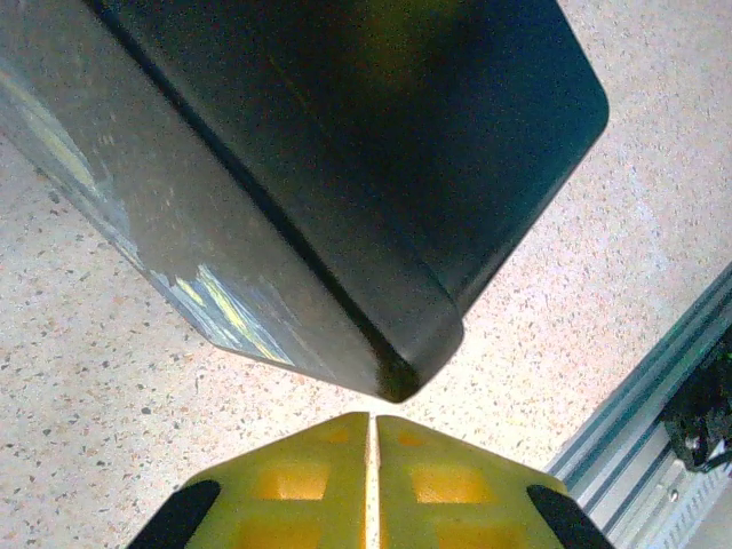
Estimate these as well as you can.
How far apart, point to point, are the spot at (390, 310) and the spot at (70, 414) (centimeters)?
Answer: About 19.3 centimetres
How far apart, point to point, are the spot at (659, 76) and the spot at (231, 34) (centimeters)?
Answer: About 51.0 centimetres
How far apart, point to point, are the spot at (644, 431) and the spot at (212, 396) (centimeters)?
Answer: About 37.2 centimetres
depth of the spot at (70, 414)
(Unit: centimeters)
Answer: About 19.5 centimetres
